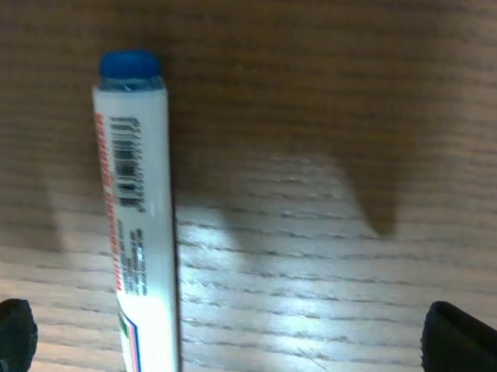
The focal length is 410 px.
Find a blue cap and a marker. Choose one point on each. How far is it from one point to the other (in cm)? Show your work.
Blue cap: pixel (124, 63), depth: about 8.5 cm
Marker: pixel (131, 96), depth: about 8.4 cm
Offset in the image plane: about 0.7 cm
Depth offset = 8.5 - 8.4 = 0.1 cm
Total distance = sqrt(offset in the image plane^2 + depth offset^2) = sqrt(0.7^2 + 0.1^2) = 0.7 cm
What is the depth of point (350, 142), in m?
0.10
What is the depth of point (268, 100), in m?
0.10
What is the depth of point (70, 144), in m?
0.10
